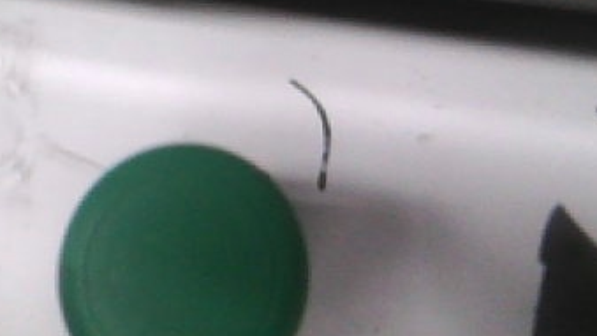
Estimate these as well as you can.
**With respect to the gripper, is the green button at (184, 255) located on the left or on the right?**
left

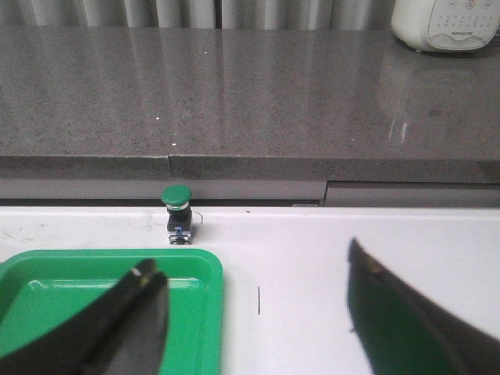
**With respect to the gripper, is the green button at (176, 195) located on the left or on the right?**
left

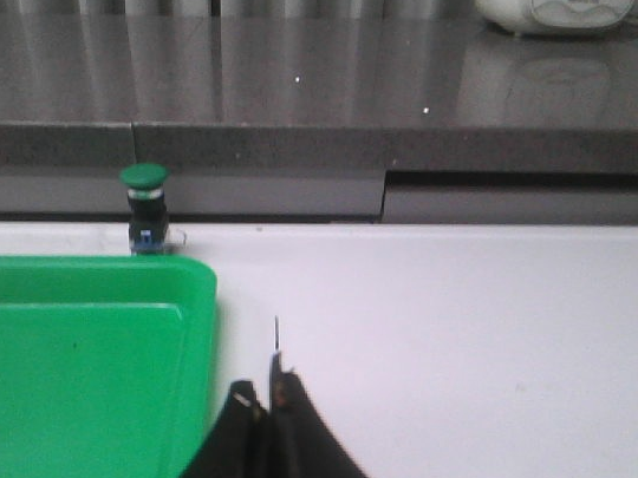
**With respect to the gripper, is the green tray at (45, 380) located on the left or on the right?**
left

